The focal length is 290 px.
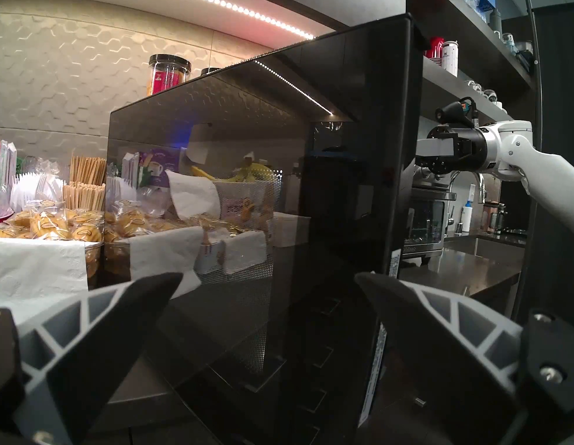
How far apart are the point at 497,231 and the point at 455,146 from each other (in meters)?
1.747

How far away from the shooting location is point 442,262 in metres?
0.962

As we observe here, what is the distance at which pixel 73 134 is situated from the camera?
64.2 centimetres

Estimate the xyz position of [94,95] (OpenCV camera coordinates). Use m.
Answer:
(-0.503, -0.330, 0.650)

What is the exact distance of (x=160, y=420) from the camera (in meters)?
0.280

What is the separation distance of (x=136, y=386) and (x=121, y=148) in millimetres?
279

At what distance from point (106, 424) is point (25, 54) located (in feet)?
2.714

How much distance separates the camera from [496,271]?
899 millimetres

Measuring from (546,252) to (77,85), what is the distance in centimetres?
146.9

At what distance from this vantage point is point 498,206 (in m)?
1.760

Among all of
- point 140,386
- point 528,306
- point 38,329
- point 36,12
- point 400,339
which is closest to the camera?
point 38,329

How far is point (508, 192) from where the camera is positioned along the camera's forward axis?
1745 millimetres

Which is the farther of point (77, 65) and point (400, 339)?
point (77, 65)

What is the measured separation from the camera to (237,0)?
1.900ft

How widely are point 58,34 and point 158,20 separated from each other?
0.892 feet

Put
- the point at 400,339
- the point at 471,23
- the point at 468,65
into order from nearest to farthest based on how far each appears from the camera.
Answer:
the point at 400,339 < the point at 471,23 < the point at 468,65

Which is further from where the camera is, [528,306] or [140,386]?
[528,306]

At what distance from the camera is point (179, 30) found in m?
0.730

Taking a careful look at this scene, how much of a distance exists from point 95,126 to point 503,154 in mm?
904

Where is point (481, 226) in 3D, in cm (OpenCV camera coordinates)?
(128.6, 3.3, 180.3)

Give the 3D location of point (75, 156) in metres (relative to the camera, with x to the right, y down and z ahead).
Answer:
(-0.537, -0.163, 0.641)

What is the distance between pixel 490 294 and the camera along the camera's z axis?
74.7 cm

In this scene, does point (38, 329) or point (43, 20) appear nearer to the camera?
point (38, 329)
